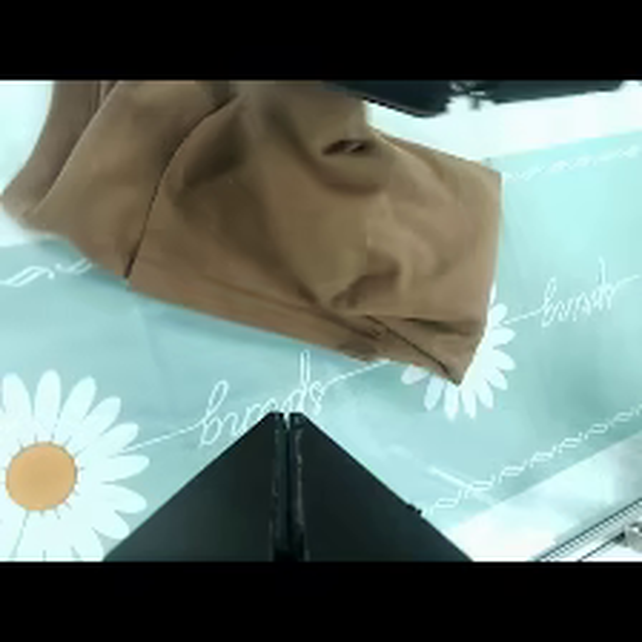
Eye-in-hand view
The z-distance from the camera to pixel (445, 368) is 51 cm.
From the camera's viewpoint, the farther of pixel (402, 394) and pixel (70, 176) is pixel (402, 394).
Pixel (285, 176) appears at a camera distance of 44 cm.
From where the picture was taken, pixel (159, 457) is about 42 cm away.
